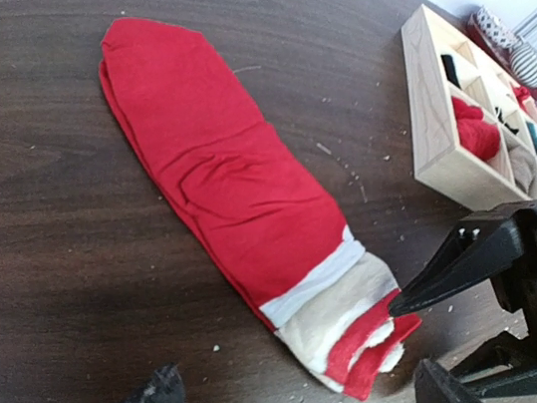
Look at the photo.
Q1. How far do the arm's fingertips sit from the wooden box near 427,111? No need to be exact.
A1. 27 cm.

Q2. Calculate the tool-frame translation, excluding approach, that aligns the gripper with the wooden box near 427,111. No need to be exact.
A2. Right 12 cm and up 5 cm.

